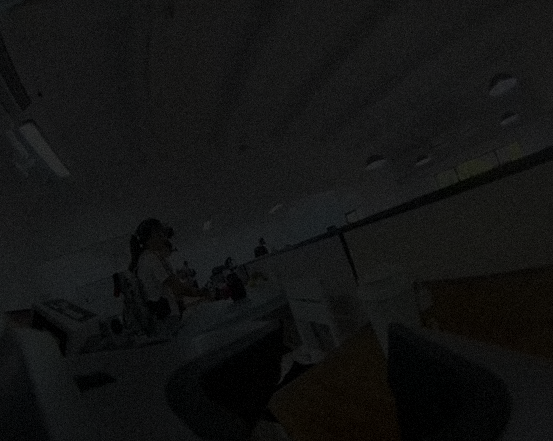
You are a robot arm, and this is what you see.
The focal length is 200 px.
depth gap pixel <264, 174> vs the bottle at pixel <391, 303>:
4.29m
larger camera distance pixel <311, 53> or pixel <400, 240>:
pixel <311, 53>
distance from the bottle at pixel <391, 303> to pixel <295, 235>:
4.89m
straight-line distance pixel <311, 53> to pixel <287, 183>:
2.65m
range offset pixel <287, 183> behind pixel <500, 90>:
2.95m
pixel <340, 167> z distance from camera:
5.14m
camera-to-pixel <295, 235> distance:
5.11m
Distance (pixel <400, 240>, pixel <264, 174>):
4.10m
